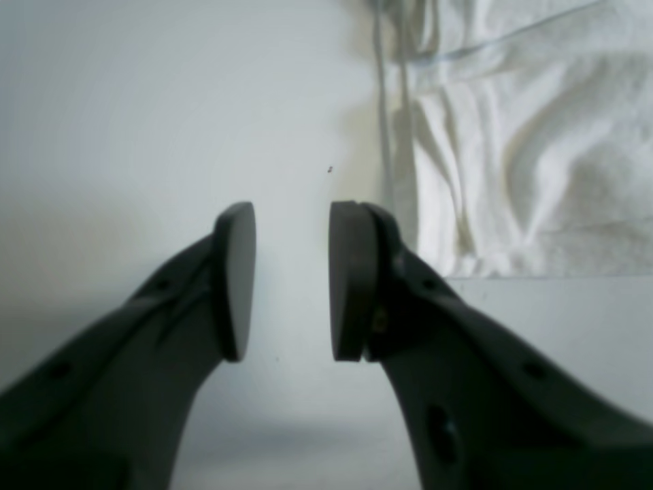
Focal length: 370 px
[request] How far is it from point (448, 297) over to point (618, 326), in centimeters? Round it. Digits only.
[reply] 11
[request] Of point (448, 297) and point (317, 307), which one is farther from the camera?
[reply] point (317, 307)
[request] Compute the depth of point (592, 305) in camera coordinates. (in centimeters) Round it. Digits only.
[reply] 15
